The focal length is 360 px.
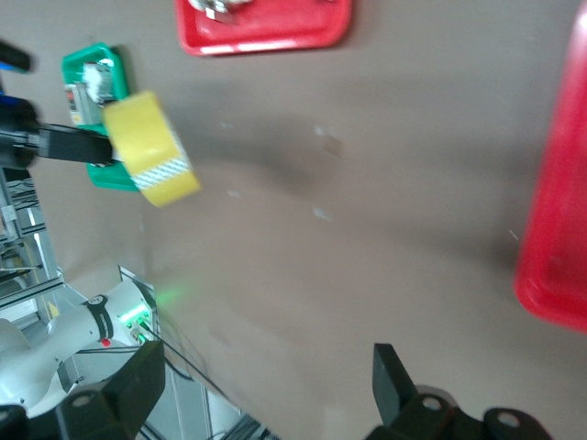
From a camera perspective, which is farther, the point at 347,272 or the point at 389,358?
the point at 347,272

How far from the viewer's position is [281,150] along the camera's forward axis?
0.59 metres

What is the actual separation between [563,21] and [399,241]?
0.30 m

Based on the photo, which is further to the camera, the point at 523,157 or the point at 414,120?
the point at 414,120

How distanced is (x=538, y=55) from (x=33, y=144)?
525mm

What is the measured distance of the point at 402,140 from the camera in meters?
0.46

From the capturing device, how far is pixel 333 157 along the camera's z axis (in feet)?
1.75

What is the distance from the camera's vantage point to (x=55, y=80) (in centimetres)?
102.2

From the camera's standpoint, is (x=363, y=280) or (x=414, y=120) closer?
(x=414, y=120)

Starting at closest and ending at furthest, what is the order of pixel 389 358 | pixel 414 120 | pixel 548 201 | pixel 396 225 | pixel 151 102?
1. pixel 389 358
2. pixel 151 102
3. pixel 548 201
4. pixel 414 120
5. pixel 396 225

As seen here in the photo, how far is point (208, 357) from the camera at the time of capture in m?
0.95

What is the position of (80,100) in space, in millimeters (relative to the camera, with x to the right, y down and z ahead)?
(-530, -298, 864)

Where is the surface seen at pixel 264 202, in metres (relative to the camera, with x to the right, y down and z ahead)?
(-0.057, -0.035, 0.649)

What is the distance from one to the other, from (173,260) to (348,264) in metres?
0.52

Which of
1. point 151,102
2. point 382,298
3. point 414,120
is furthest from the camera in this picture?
point 382,298

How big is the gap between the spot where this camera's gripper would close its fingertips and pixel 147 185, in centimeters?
20.5

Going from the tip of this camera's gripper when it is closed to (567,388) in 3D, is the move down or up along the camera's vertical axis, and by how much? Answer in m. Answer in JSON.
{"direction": "down", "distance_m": 0.143}

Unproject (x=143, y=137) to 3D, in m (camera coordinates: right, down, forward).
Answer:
(-0.126, -0.069, 0.291)

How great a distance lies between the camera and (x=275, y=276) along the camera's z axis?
2.263ft

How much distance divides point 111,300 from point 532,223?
1.05 m

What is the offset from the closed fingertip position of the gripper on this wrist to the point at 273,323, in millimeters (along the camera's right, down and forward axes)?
(-35, 151, 572)

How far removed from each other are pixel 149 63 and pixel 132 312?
2.265ft

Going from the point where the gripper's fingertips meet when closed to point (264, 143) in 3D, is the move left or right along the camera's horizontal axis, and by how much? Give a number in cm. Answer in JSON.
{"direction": "left", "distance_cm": 4.2}

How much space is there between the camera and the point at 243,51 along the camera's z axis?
0.57m

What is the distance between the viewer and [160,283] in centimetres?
99.1

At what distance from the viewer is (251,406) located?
0.89m

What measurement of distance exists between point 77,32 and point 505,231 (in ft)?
3.37
